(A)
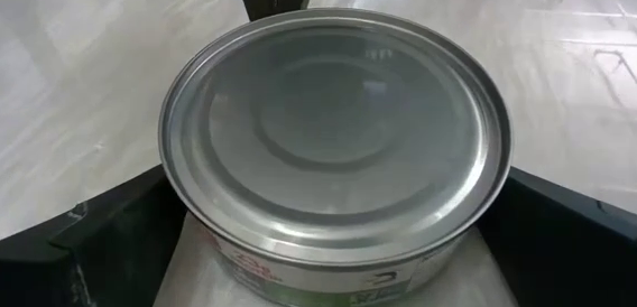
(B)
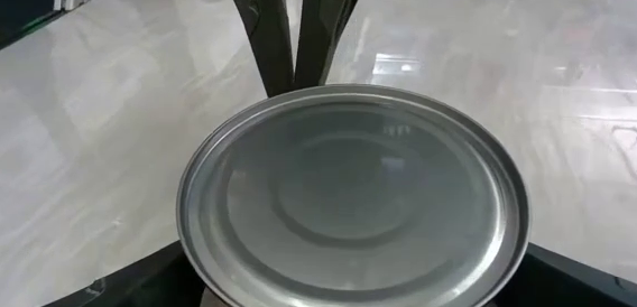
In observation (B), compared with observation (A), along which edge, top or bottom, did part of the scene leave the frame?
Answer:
bottom
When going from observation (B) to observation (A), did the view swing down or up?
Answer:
down
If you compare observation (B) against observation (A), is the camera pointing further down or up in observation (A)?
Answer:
down
